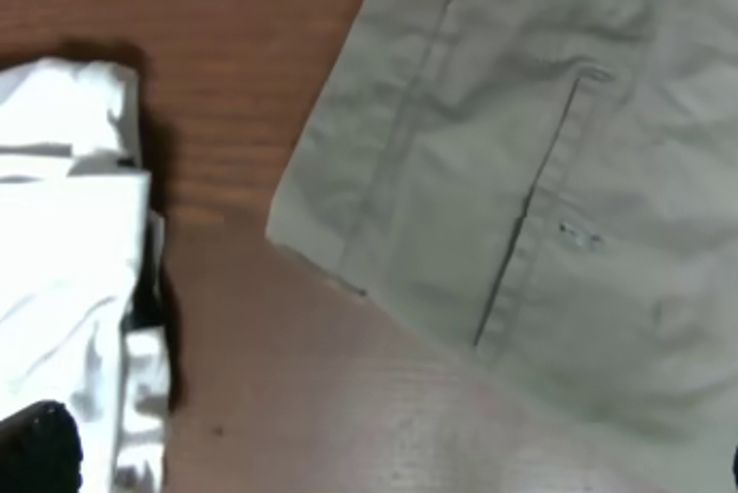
Prompt: Should the end effector go left or right so it's aligned with the shorts at column 732, row 129?
Response: right

Prompt: If we only count the gripper's forward direction, how far is the shorts at column 732, row 129 from the fingertips?
Response: around 22.6 cm

